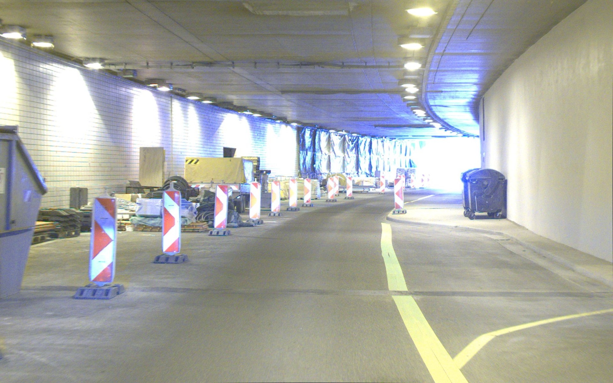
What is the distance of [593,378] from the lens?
8322 mm

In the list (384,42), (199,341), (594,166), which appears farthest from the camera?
(384,42)

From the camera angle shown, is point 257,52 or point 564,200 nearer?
point 564,200

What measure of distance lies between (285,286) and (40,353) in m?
5.87

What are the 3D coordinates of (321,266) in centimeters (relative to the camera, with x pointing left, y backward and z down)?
(-26, -1760, 126)

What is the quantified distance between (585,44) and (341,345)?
11964 mm

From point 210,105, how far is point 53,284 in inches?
1270

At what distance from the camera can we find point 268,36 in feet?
78.1

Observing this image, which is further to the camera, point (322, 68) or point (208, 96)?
point (208, 96)

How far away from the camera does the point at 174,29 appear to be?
2289 centimetres

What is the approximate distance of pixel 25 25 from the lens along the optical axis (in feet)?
73.6

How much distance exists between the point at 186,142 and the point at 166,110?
3.15 m

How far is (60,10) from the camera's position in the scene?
2032cm

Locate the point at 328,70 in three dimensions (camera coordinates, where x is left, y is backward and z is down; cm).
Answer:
(-71, -3224, -343)

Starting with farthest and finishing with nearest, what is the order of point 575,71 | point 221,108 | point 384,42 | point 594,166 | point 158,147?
point 221,108 → point 158,147 → point 384,42 → point 575,71 → point 594,166

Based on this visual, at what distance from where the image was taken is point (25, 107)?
24717mm

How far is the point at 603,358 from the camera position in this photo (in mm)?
9187

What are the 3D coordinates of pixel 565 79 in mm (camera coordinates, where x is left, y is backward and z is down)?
(-5256, -22000, -2154)

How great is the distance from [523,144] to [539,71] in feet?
12.7

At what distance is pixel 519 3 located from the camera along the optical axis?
18.7 m

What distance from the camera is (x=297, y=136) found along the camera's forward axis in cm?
6679

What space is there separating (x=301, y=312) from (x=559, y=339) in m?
2.98

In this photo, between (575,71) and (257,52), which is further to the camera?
(257,52)
